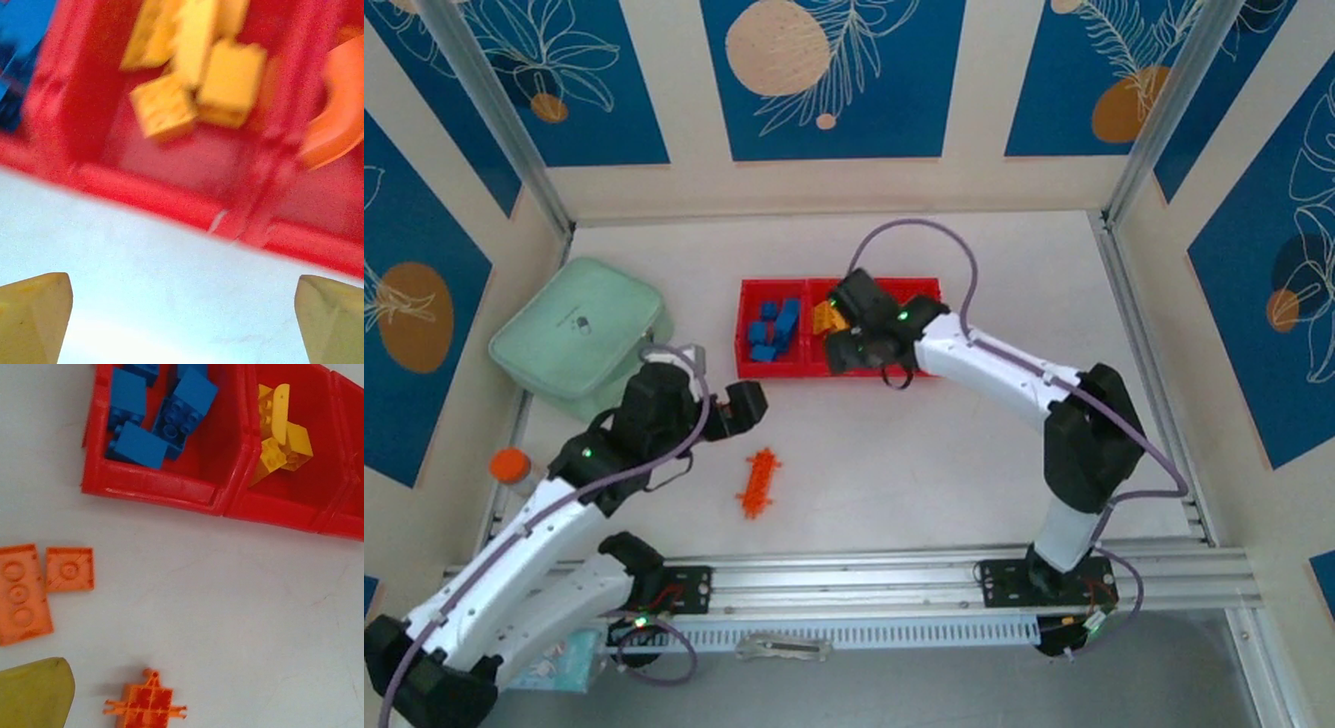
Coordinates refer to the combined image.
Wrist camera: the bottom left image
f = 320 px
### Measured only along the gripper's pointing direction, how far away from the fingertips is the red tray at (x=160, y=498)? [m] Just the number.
0.18

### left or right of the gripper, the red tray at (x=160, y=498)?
left

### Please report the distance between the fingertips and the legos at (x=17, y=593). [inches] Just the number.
7

